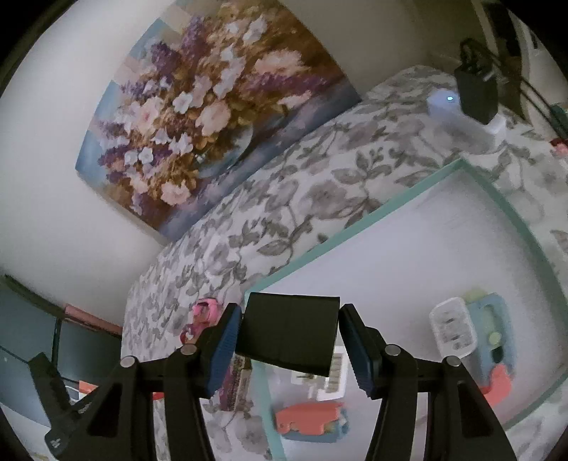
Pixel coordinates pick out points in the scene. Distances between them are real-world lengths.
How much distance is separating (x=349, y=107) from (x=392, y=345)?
0.410 m

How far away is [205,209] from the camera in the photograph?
0.500 metres

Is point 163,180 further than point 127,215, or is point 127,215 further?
point 127,215

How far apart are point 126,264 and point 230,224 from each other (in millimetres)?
642

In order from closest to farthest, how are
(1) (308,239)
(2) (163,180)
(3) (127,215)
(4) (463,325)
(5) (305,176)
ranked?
1. (4) (463,325)
2. (1) (308,239)
3. (5) (305,176)
4. (2) (163,180)
5. (3) (127,215)

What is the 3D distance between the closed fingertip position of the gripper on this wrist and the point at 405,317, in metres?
0.111

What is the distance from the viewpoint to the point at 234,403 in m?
0.232

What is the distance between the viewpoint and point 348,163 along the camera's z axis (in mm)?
283

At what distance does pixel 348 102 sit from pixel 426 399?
449mm

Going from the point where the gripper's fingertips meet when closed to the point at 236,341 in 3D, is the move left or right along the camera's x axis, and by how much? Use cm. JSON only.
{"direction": "left", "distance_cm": 2.7}

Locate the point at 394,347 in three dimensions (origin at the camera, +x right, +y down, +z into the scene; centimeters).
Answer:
(4.1, 3.8, 7.2)

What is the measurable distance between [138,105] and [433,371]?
536 millimetres

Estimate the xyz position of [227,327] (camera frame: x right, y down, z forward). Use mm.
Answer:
(-26, 34, 89)

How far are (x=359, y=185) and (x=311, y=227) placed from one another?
0.083 metres

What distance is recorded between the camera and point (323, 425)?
5.73 inches

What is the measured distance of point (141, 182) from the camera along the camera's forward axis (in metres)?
0.422

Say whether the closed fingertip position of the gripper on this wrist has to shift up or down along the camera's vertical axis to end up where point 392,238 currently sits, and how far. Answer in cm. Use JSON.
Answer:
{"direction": "up", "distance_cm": 4.8}

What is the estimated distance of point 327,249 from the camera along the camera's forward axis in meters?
0.227

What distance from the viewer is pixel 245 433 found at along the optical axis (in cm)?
20.6

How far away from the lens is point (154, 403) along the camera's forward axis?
0.354m

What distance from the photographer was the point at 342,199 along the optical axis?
0.267m

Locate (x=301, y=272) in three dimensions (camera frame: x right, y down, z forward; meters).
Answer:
(0.016, 0.026, 0.248)

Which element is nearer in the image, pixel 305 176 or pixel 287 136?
pixel 305 176

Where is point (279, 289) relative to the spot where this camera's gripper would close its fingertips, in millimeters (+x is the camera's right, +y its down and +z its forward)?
(-11, 12, 132)

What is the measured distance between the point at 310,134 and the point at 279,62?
15.5cm

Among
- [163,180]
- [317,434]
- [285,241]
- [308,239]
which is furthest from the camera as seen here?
[163,180]

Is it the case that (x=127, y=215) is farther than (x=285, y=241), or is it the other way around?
(x=127, y=215)
